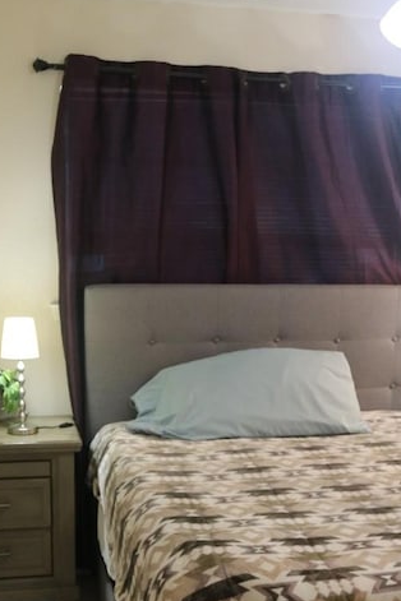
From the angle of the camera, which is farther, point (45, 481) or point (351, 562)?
point (45, 481)

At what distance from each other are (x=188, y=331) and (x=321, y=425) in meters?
0.71

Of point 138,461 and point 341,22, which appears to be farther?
point 341,22

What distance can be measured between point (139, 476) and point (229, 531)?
2.01ft

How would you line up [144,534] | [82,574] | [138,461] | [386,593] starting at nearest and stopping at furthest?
[386,593] < [144,534] < [138,461] < [82,574]

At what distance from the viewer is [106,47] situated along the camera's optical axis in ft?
13.4

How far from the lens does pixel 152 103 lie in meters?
4.06

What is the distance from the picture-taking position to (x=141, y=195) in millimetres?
4080

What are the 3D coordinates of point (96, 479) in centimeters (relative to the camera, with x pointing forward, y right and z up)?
(365, -39, -67)

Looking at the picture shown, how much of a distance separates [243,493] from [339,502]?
288 millimetres

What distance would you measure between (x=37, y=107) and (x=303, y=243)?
4.09ft

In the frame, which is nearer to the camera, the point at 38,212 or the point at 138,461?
the point at 138,461

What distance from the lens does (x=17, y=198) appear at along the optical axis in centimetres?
406

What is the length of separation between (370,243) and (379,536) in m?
2.01

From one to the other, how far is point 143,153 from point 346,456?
1529 millimetres

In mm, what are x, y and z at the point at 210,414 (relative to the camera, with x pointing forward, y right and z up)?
(3660, 37, -428)

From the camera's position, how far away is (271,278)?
420cm

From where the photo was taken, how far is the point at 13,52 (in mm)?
4019

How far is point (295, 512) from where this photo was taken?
2.72m

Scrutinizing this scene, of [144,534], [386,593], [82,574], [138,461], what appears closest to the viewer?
[386,593]

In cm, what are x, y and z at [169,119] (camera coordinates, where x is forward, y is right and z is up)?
(410, -13, 76)

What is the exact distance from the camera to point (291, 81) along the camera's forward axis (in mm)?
4198

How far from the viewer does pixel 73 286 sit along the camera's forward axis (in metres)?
4.01
